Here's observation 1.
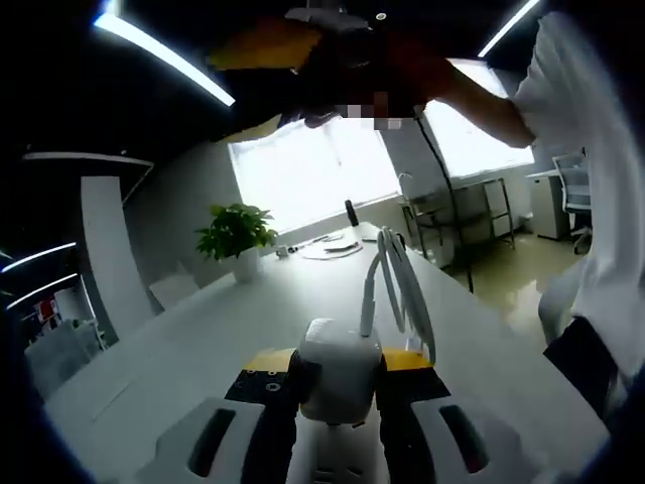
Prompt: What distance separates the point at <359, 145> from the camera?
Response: 2.2 m

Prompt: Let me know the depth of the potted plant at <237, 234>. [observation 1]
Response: 0.8 m

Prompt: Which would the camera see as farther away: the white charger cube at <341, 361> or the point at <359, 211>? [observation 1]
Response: the point at <359, 211>

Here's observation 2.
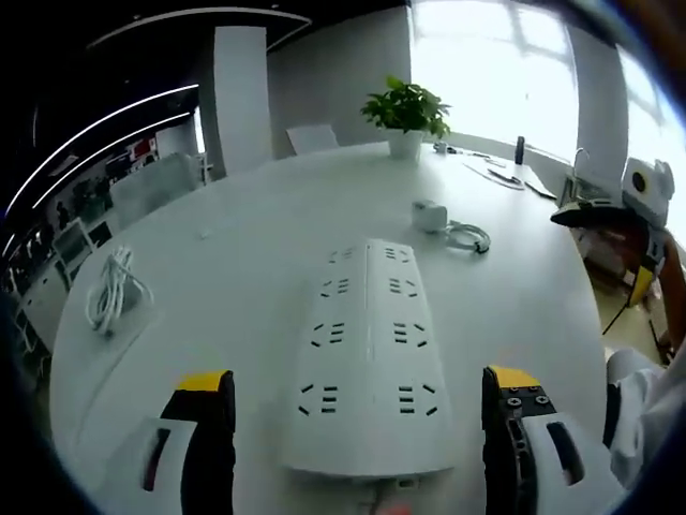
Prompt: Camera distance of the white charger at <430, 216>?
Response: 0.3 m

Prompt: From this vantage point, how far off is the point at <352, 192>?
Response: 0.5 m

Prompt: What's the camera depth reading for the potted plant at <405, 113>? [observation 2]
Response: 0.7 m

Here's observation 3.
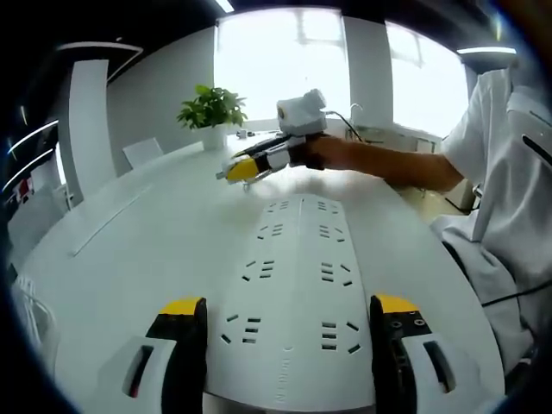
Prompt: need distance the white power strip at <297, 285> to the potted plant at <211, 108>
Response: 0.9 m

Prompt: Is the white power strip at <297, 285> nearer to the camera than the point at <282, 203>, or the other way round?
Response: the white power strip at <297, 285>

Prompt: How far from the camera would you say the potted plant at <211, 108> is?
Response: 0.7 m

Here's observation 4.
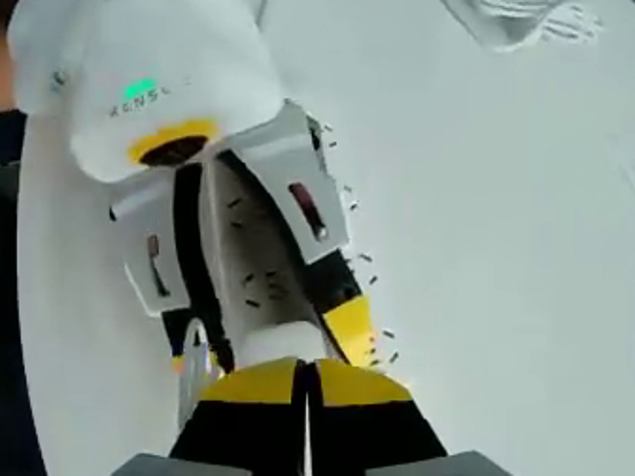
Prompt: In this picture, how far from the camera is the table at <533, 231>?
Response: 0.3 m

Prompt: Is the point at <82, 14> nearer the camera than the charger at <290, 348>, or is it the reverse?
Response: the point at <82, 14>

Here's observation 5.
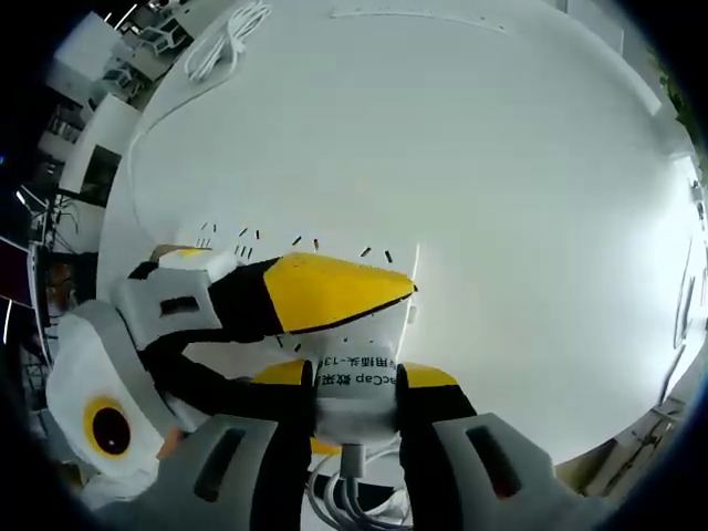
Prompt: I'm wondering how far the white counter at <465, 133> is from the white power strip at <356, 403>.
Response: 0.2 m

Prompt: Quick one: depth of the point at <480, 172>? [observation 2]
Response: 0.7 m

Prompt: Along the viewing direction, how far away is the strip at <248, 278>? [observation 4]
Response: 0.2 m

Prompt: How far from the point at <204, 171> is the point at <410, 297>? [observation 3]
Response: 0.5 m

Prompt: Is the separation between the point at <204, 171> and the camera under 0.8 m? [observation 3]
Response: yes

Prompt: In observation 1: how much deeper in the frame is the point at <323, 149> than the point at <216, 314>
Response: 1.8 m

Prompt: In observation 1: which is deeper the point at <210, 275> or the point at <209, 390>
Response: the point at <210, 275>

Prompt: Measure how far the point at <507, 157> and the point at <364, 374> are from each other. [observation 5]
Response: 0.2 m

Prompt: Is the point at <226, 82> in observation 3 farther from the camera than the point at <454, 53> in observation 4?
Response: yes

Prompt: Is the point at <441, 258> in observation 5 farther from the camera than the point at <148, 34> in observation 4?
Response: yes

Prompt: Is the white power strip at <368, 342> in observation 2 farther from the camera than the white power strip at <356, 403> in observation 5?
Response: yes

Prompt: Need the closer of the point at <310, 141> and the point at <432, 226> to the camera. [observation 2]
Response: the point at <432, 226>

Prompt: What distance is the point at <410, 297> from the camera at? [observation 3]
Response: 0.1 m

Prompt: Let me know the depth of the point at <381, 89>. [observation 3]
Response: 1.7 m

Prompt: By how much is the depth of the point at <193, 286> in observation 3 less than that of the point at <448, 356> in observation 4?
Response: 0.1 m

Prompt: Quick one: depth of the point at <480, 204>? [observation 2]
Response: 0.4 m

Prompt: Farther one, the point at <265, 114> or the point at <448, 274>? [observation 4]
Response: the point at <448, 274>

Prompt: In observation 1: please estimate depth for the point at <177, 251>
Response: 2.4 m

